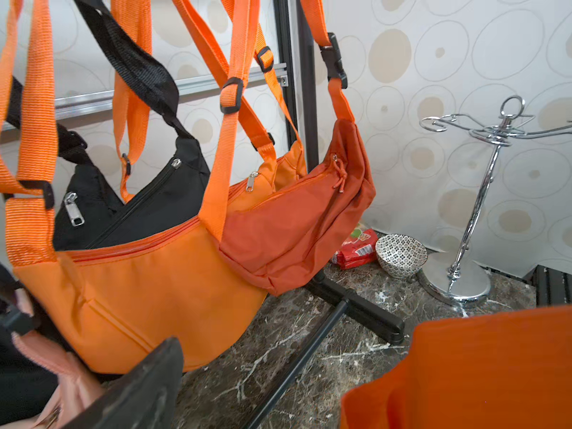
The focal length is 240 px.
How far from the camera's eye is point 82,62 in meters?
0.441

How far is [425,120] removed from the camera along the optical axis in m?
0.580

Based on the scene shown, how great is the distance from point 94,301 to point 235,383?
1.067 feet

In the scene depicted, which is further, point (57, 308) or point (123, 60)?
point (123, 60)

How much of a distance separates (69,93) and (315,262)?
50.5cm

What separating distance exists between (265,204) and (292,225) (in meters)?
0.044

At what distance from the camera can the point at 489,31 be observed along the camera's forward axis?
0.445 metres

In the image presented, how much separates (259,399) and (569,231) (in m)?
0.719

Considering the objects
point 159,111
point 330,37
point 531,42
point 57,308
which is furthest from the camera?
point 531,42

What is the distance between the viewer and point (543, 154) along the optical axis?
46.8 cm

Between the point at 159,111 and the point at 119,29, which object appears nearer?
the point at 119,29

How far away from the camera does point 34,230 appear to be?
0.153m

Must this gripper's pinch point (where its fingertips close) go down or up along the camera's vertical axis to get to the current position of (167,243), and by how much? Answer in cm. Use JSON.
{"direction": "up", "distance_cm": 2.3}

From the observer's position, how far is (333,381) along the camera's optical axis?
1.332ft

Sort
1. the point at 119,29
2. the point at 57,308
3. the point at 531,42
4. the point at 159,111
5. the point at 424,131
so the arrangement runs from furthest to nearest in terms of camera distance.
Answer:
the point at 424,131 > the point at 531,42 > the point at 159,111 > the point at 119,29 > the point at 57,308

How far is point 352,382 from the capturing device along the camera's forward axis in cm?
40.0

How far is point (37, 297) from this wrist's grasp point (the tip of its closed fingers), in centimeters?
18.2

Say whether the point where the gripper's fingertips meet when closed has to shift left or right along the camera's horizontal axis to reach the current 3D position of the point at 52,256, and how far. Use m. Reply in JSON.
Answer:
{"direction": "left", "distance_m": 0.156}

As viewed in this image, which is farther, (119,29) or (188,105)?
(188,105)

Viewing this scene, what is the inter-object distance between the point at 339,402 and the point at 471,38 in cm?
68.8

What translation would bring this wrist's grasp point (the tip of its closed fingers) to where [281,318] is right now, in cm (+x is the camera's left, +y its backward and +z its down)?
(1.3, -42.7, 16.1)

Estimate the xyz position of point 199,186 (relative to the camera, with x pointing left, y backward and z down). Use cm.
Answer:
(11.0, -31.6, -3.4)

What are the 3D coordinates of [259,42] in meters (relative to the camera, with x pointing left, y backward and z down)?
(0.030, -0.278, -0.185)

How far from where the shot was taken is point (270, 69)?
0.983ft

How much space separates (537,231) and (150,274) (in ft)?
2.536

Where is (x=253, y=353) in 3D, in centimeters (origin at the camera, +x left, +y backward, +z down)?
(6.1, -46.8, 25.1)

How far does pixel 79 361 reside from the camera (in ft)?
0.622
